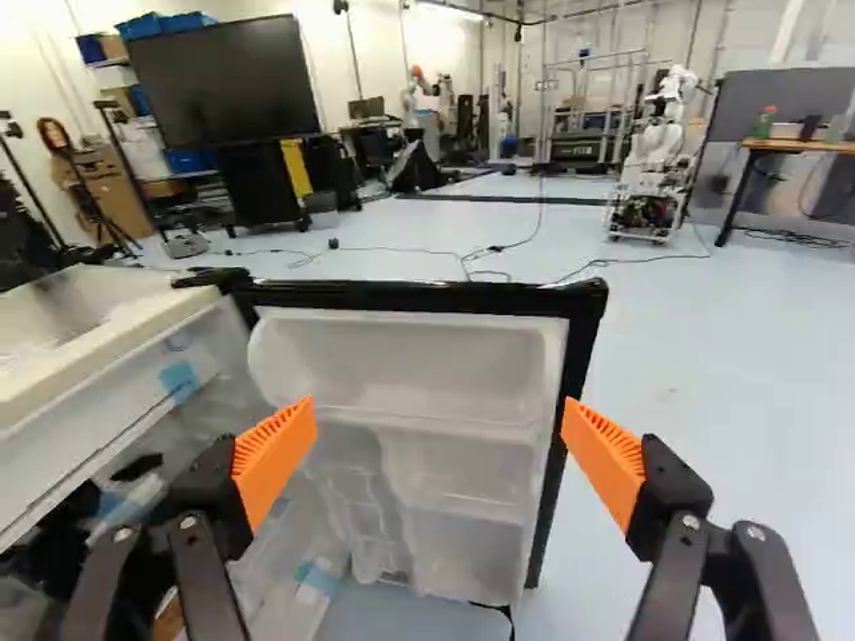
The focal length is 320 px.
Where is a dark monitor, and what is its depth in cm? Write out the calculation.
Pixel: (223, 83)
Edges: (148, 100), (307, 71)
Span in pixels = √((307 - 148)² + (100 - 71)²) = 162 px
Physical span ≈ 158.7 cm
Distance from the camera = focal length × physical span / span in pixels = 320 × 158.7 / 162 = 313.5 cm
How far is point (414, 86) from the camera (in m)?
4.72
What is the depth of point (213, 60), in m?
2.86
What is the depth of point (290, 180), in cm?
368.2
